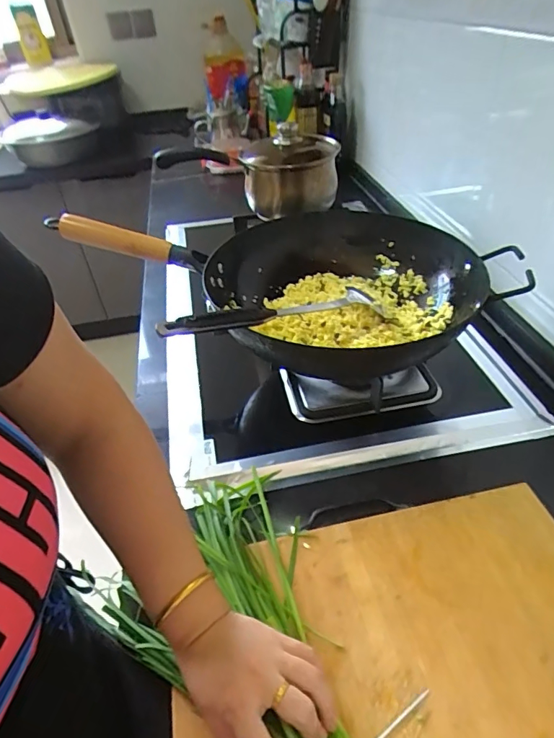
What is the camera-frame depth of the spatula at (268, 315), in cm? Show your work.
Edges: (157, 326), (381, 307)
Actual span across the view: about 24.7 cm
Span in pixels = sqrt((381 - 157)^2 + (326 - 307)^2) = 225 px
Focal length: about 460 px
Depth = focal length * actual span / span in pixels = 460 * 24.7 / 225 = 50.5 cm
